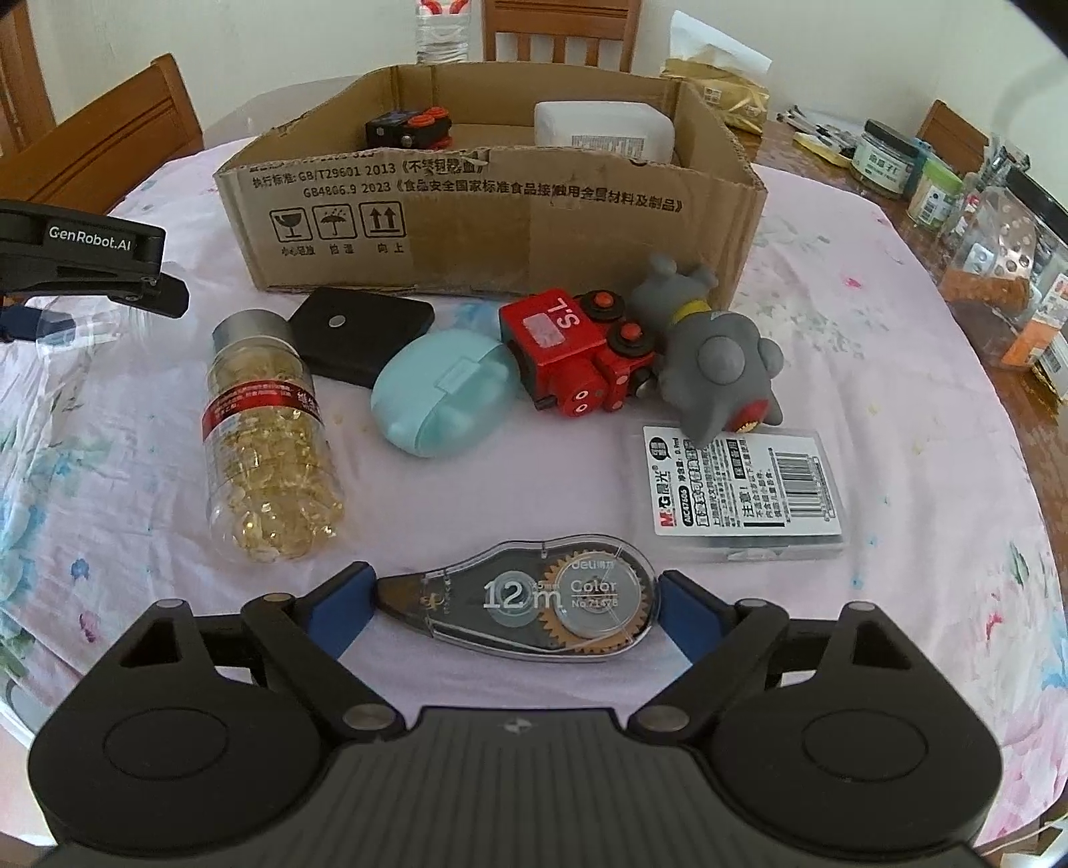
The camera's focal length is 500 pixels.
The answer for where the red toy train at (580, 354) is vertically in the image relative to the cardboard box at (498, 215) is down.
The red toy train is the target; the vertical direction the white container at (635, 131) needs to travel in the image is down.
versus the red toy train, the white container at (635, 131) in camera depth: farther
